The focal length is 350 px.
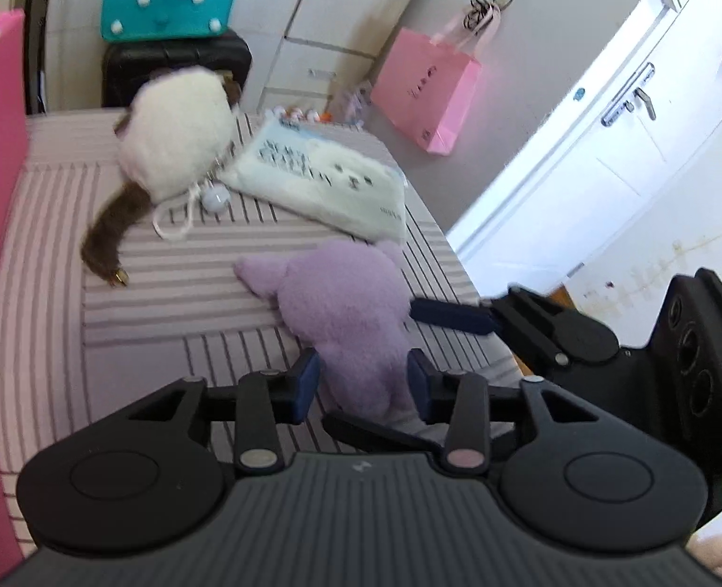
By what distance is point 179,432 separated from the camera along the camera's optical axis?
6.5 centimetres

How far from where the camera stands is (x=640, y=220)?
3.790ft

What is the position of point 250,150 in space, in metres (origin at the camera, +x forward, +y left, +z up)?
(0.222, 0.077, 0.098)

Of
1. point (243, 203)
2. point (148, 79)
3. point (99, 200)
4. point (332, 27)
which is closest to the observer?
point (99, 200)

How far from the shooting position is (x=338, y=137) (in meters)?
0.326

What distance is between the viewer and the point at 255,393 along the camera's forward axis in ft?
0.314

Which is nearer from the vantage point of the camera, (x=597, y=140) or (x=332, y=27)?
(x=597, y=140)

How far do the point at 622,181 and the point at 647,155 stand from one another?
13.4cm

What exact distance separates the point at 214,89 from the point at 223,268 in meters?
0.108

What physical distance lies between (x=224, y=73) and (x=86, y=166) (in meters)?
0.626

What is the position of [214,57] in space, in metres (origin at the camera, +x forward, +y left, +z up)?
(0.594, 0.322, 0.509)

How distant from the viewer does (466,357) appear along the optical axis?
9.54 inches

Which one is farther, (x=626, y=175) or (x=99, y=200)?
(x=626, y=175)

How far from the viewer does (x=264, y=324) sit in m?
0.187

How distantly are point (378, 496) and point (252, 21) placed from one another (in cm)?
106.2

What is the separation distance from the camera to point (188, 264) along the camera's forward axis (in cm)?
18.3

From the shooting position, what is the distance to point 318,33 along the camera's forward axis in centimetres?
83.6

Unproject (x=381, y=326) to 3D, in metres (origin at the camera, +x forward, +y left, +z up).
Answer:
(0.172, -0.010, -0.016)

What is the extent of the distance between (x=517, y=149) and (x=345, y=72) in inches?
26.46

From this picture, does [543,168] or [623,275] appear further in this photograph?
[623,275]

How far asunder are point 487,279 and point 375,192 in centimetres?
101.9

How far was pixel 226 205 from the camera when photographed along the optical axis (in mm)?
215

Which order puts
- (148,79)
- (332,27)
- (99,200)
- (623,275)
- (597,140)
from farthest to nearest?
(623,275), (332,27), (597,140), (148,79), (99,200)
